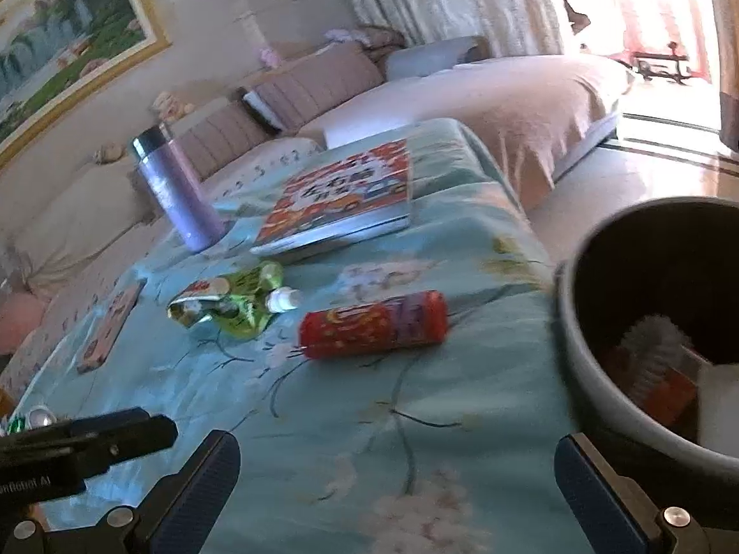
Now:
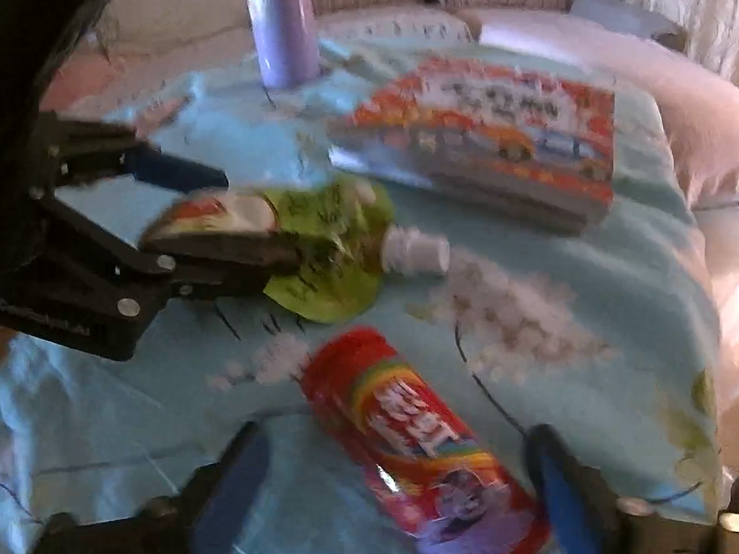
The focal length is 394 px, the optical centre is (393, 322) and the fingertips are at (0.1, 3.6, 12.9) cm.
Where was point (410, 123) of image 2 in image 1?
[293, 222]
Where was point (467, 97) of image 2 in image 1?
[319, 193]
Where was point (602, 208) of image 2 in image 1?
[405, 204]
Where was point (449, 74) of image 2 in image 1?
[304, 186]
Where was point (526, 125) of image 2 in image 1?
[356, 189]
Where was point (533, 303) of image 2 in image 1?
[392, 266]
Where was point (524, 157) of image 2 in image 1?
[358, 205]
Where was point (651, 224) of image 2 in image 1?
[448, 195]
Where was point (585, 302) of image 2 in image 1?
[421, 251]
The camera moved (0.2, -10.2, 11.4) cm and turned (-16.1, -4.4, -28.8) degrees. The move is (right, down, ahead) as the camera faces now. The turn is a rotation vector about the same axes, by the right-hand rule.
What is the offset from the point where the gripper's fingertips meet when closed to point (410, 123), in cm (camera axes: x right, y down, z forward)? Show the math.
Match in image 1: (293, 222)
Lens distortion: too large to triangulate
Depth by eye ≈ 20.5 cm
Right of the camera ≈ 1.0 cm
Down from the camera ≈ -11.4 cm
Offset = (right, down, depth) - fingertips = (1.0, -11.4, 20.5) - (0.1, 3.6, 12.9) = (0.9, -15.0, 7.6) cm
If I closed now, would that point be between the fingertips? no
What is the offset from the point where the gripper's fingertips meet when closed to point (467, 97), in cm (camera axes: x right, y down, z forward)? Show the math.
Match in image 1: (319, 193)
Lens distortion: too large to triangulate
Depth by eye ≈ 22.7 cm
Right of the camera ≈ 4.9 cm
Down from the camera ≈ -15.0 cm
Offset = (right, down, depth) - fingertips = (4.9, -15.0, 22.7) - (0.1, 3.6, 12.9) = (4.8, -18.6, 9.8) cm
If I closed now, would that point be between the fingertips? no
